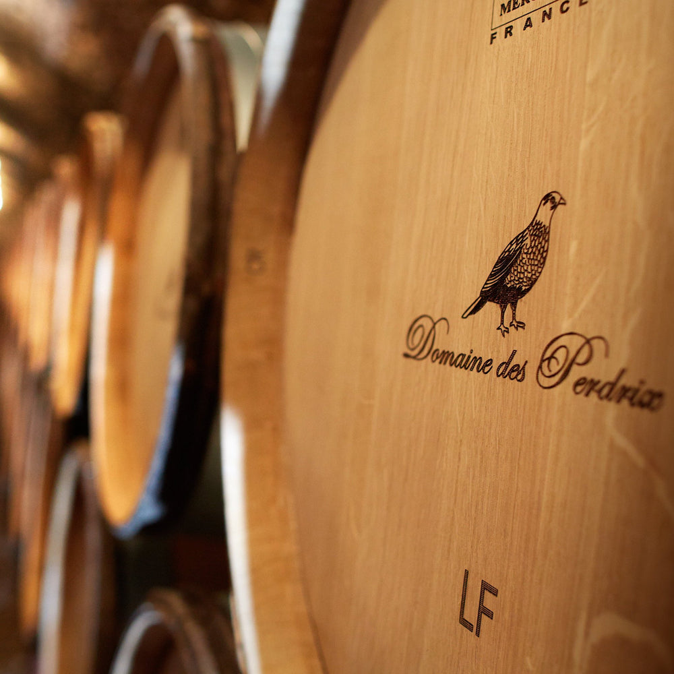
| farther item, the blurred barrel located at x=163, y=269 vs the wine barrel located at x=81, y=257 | wine barrel |
